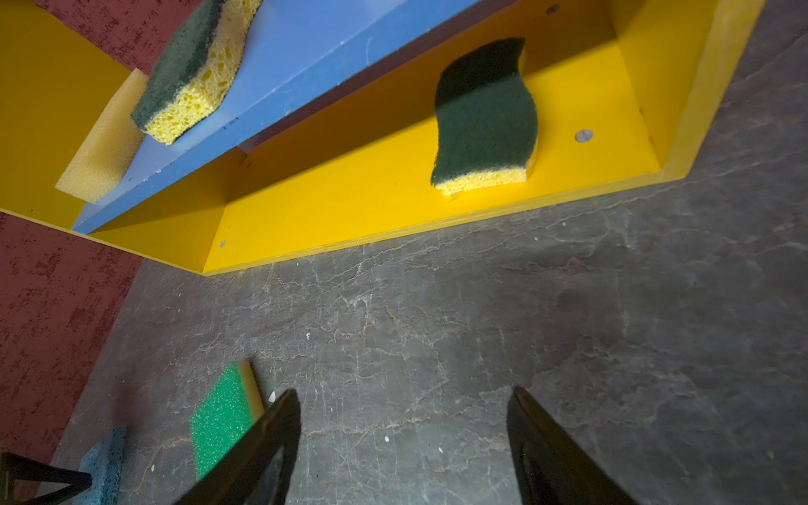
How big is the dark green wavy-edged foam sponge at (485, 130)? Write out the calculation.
Real span ≈ 11.1 cm
Endpoints: (482, 187), (490, 43)
Apparent span = √((490 − 482)² + (187 − 43)²) = 144 px
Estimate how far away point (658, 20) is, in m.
0.128
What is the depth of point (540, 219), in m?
0.189
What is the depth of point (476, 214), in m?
0.206
